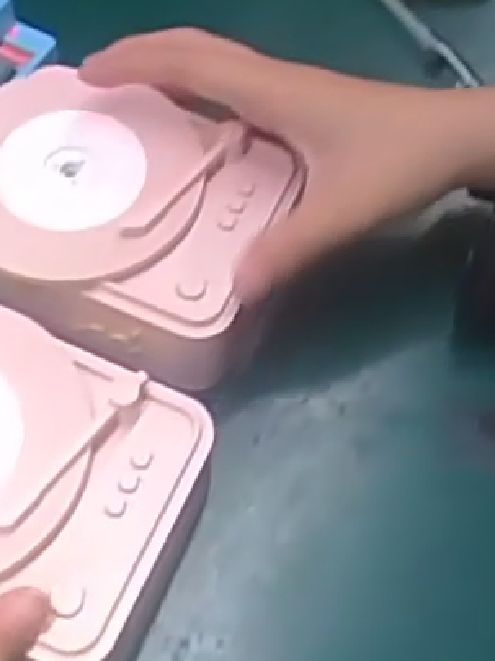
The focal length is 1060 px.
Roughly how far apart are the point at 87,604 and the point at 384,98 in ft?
0.68

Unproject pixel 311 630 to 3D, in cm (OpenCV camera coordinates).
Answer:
(2.1, 10.1, 37.3)

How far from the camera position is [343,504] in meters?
0.40

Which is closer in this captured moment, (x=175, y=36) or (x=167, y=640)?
(x=167, y=640)

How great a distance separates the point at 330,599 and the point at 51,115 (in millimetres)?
209

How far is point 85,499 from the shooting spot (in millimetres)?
339

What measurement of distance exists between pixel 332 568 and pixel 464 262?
0.12 metres

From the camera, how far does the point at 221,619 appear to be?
0.37 m

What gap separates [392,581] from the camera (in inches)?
15.12

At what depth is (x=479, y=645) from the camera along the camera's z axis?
0.37m

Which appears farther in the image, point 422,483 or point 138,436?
point 422,483

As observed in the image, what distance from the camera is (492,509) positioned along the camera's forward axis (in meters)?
0.40

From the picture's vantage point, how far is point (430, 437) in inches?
16.16

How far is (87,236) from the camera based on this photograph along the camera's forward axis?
381 mm

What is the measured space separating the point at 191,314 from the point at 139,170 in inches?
2.39

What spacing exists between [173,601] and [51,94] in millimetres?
200

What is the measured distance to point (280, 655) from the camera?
1.203 feet

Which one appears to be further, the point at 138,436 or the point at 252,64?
the point at 252,64

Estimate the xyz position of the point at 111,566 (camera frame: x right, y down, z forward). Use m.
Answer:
(-0.042, 0.072, 0.331)

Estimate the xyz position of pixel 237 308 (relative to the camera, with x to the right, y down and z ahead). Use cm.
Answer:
(-0.4, -0.8, 37.2)

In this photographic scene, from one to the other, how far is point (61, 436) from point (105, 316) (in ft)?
0.20
